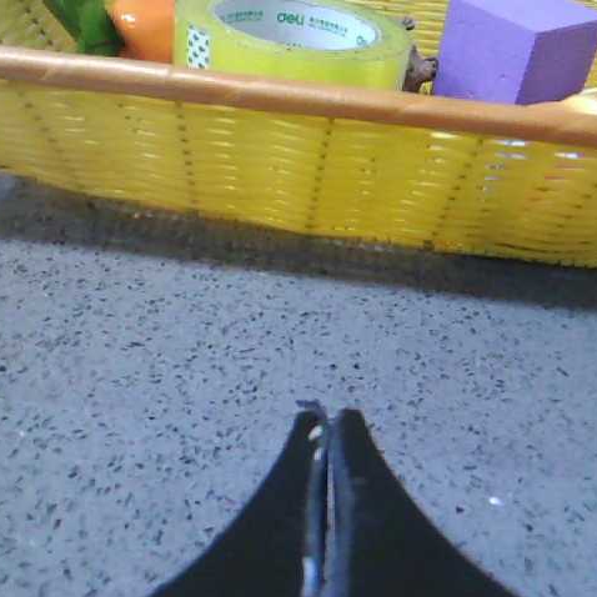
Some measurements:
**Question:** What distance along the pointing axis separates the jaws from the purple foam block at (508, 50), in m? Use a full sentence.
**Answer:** The remaining forward travel before the fingers are even with the purple foam block at (508, 50) is 0.236 meters.

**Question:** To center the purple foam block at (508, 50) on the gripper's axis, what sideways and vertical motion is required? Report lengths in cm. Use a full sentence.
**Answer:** The sideways and vertical offset from the gripper's axis to the purple foam block at (508, 50) is 9.4 centimeters to the right and 7.3 centimeters up.

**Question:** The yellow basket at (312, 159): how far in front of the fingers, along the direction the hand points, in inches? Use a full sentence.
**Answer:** The axial distance from the jaws to the yellow basket at (312, 159) is 3.8 inches.

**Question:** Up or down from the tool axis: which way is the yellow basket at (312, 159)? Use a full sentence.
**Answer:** To aim directly at the yellow basket at (312, 159), the end effector must shift, in its own frame, up.

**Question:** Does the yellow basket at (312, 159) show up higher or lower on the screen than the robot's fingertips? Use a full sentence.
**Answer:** The yellow basket at (312, 159) is higher in the image.

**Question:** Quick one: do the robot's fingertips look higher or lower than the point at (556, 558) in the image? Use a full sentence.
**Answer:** The robot's fingertips are higher in the image.

